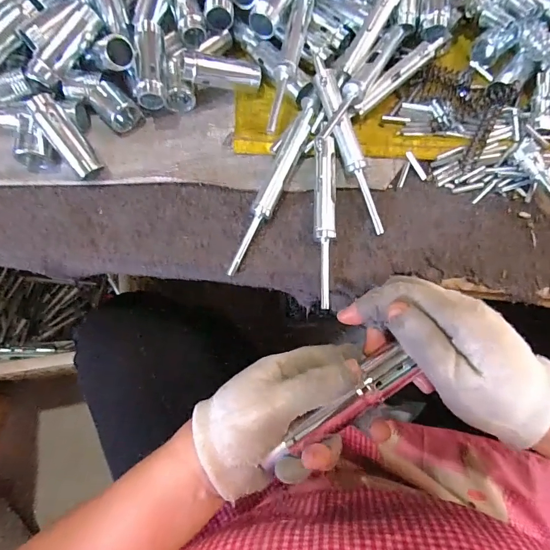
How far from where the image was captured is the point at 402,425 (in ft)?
1.498

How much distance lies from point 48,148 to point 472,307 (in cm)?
34.9

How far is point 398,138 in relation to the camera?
0.349 meters

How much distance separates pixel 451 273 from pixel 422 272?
0.025 meters

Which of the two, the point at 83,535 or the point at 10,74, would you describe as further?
the point at 10,74

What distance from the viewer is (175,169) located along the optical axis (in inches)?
13.62

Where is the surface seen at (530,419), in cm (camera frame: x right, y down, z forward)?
(13.4, 7.6, 20.5)

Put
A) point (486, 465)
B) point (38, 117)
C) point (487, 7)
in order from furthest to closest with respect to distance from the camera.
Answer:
1. point (486, 465)
2. point (487, 7)
3. point (38, 117)

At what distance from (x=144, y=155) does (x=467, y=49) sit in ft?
1.061

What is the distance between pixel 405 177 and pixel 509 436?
21.7cm

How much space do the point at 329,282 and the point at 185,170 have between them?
0.160 meters

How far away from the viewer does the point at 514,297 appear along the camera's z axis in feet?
1.047

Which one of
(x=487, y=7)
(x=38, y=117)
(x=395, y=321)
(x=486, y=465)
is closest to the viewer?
(x=395, y=321)

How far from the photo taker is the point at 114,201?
33.8 cm

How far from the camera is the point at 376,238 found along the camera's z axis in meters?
0.328

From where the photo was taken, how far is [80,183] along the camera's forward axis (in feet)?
1.112

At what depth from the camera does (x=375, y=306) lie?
23.7 cm

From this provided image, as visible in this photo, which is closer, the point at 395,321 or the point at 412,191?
the point at 395,321

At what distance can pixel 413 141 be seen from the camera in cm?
34.7

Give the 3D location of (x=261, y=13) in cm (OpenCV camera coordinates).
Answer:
(-1.2, -22.6, 33.7)

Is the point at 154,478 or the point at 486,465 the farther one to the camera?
the point at 486,465

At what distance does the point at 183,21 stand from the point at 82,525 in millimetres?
391

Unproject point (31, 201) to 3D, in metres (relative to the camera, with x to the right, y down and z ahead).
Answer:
(-0.212, -0.064, 0.340)
